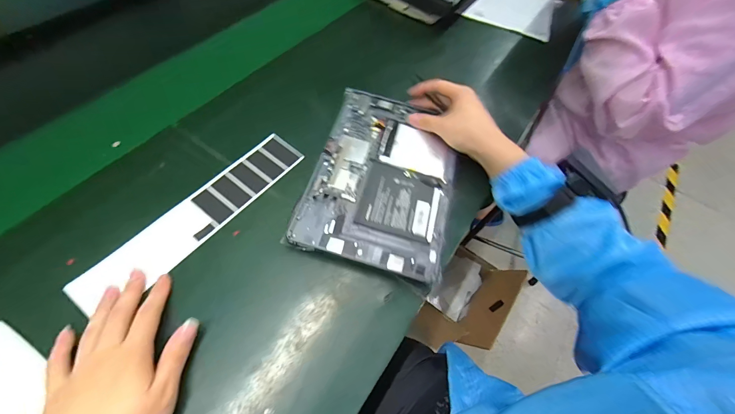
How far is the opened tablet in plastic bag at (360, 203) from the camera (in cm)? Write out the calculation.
Endpoints: (413, 106), (358, 263)
True span ≈ 21.0 cm
Span in the image = √((413 − 358)² + (263 − 106)²) = 166 px
Focal length ≈ 310 px
Distance = focal length × true span / span in the image = 310 × 21.0 / 166 = 39.2 cm
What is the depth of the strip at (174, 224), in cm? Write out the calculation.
Endpoints: (78, 307), (295, 148)
True span ≈ 30.6 cm
Span in the image = √((295 − 78)² + (307 − 148)²) = 269 px
Distance = focal length × true span / span in the image = 310 × 30.6 / 269 = 35.3 cm
